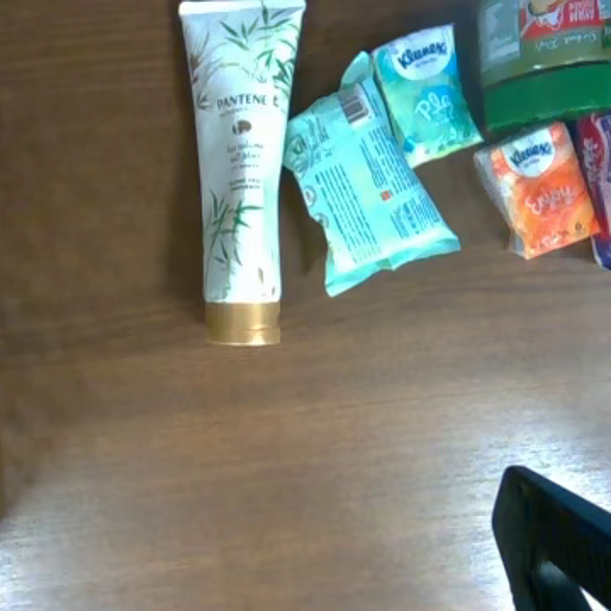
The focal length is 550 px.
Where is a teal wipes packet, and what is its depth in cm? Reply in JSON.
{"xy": [370, 206], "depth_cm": 32.8}
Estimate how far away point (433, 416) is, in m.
0.390
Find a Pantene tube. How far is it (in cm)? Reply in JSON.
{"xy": [243, 33], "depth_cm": 32.8}
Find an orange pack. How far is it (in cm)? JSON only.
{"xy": [528, 168], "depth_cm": 33.6}
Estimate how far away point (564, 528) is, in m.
0.077
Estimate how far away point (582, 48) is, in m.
0.296
